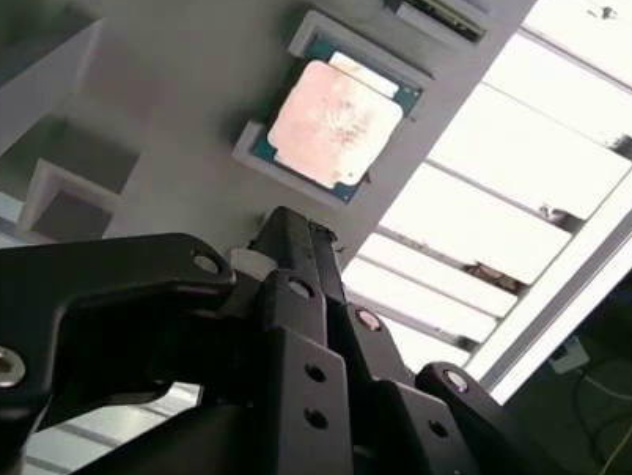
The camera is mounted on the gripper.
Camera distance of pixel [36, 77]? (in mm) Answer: Pixel [36, 77] is at a depth of 188 millimetres.
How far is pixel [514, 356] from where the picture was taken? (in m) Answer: The z-distance from the camera to pixel [514, 356] is 0.337 metres.
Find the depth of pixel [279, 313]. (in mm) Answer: Pixel [279, 313] appears at a camera distance of 108 millimetres.
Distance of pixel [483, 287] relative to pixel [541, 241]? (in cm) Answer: Measured point to point, pixel [541, 241] and pixel [483, 287] are 3.4 centimetres apart.
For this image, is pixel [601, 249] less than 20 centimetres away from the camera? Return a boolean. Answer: False
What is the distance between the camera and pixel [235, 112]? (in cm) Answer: The depth of pixel [235, 112] is 26.0 centimetres.
